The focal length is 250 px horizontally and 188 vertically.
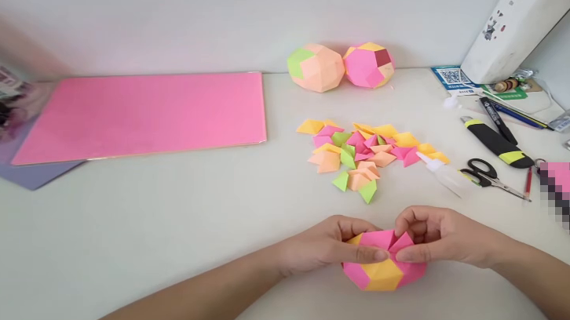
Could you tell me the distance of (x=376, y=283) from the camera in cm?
22.2

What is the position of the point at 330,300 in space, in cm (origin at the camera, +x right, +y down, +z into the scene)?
(4.6, 19.3, 25.5)

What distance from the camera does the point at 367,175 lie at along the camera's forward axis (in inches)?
13.08

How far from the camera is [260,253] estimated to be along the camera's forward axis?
262 mm

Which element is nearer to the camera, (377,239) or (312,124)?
(377,239)

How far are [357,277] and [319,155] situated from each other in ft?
0.696

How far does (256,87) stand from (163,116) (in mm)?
160

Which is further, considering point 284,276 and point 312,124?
point 312,124

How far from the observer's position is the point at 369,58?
39.2 cm

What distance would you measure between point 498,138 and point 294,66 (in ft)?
1.219

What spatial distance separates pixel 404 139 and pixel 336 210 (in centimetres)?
17.9

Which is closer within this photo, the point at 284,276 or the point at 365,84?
the point at 284,276

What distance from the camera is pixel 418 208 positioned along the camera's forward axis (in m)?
0.233

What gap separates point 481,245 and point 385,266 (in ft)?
0.306

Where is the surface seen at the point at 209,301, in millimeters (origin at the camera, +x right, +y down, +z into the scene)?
(-61, 165, 254)

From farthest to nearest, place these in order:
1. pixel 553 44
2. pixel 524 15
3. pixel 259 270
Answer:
1. pixel 553 44
2. pixel 524 15
3. pixel 259 270

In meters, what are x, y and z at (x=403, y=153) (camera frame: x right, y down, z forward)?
(0.172, -0.014, 0.344)

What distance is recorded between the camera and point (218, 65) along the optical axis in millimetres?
526

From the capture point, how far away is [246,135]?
0.436 metres

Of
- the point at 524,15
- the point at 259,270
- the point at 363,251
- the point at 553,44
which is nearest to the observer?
the point at 363,251

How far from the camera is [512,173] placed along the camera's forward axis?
296mm

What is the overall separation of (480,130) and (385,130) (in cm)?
17.3

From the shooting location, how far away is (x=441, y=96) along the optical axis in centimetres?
41.3
